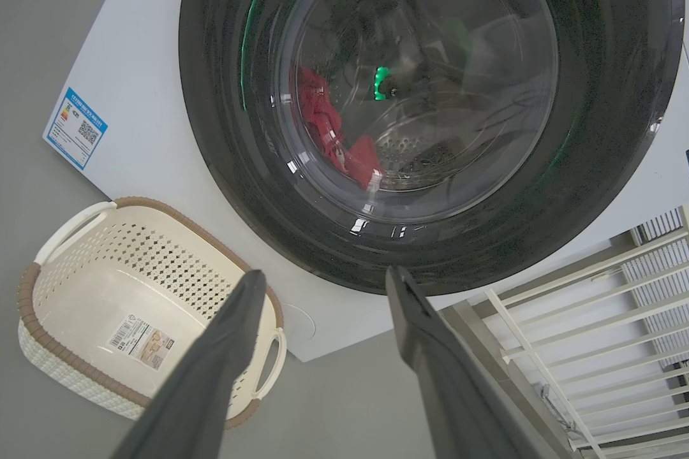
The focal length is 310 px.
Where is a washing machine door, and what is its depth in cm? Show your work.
Pixel: (603, 166)
Endpoints: (200, 147), (648, 147)
Span in the image = 648 - 200 = 448 px
True span ~ 45.4 cm
Depth = focal length * true span / span in the image = 310 * 45.4 / 448 = 31.4 cm
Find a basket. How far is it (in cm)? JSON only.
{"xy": [138, 255], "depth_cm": 44.8}
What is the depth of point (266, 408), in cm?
51.2
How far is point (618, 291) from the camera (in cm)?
130.0
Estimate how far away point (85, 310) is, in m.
0.39
